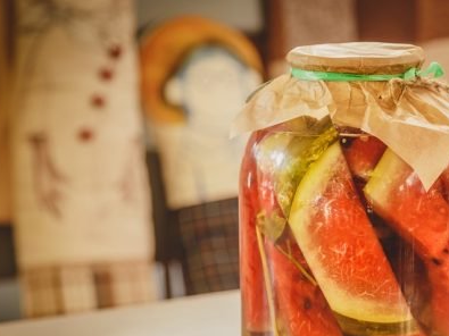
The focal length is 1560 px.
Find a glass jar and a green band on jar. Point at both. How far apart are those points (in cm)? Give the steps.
Glass jar: at (351, 273), depth ≈ 100.5 cm
Green band on jar: at (368, 77), depth ≈ 101.8 cm
Offset across the image ≈ 12.8 cm
Depth offset = 101.8 − 100.5 = 1.3 cm
Distance = √(offset across the image² + depth offset²) = √(12.8² + 1.3²) = 12.9 cm
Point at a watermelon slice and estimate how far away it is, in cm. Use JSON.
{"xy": [427, 242], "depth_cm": 101.3}
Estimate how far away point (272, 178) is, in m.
1.023
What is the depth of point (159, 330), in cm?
133.6
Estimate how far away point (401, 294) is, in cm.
101.0
